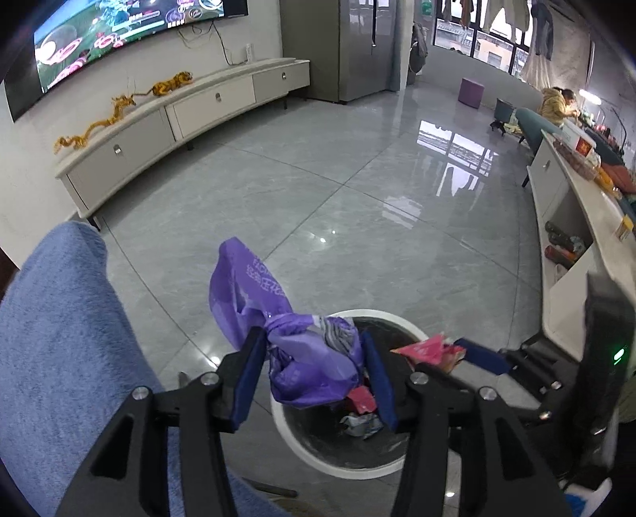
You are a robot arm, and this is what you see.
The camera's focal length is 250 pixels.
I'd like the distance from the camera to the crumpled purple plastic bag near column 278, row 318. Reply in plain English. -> About 98 mm.
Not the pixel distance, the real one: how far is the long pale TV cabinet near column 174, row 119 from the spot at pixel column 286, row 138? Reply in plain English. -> Best guess: 646 mm.
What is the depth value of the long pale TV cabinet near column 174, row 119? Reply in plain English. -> Roughly 945 mm.
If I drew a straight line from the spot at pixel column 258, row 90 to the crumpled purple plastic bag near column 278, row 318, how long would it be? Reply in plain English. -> I get 1689 mm.
